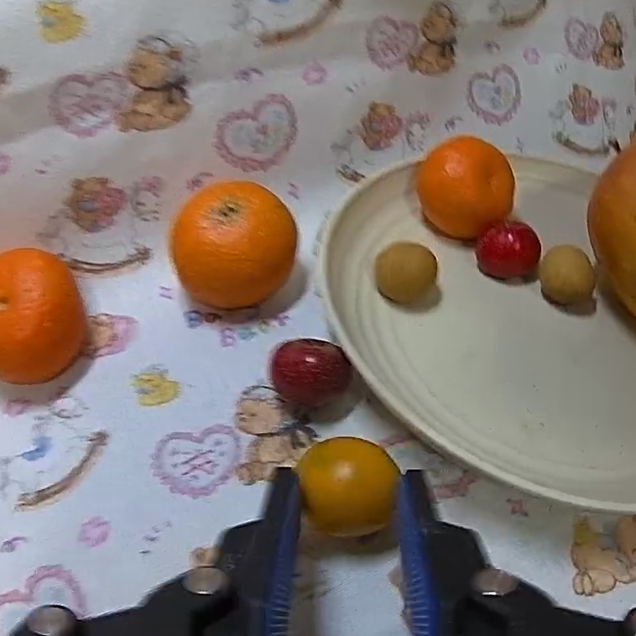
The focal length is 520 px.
If a laser dot intended for the small yellow-orange fruit near [347, 485] fell on the mandarin near [465, 187], would the dot be off to the left or right of where it should be?

right

With y measured downward from the top of the image, whose center has the lower y number, the small yellow-orange fruit near [347, 485] or the mandarin near [465, 187]?

the mandarin

With the camera turned upside down around its lens axis, which side of the mandarin near [465, 187] would the small yellow-orange fruit near [347, 485] be on, left or right?

right

Would the small yellow-orange fruit near [347, 485] take up less of the picture if it were relocated to the mandarin near [465, 187]'s position?

yes

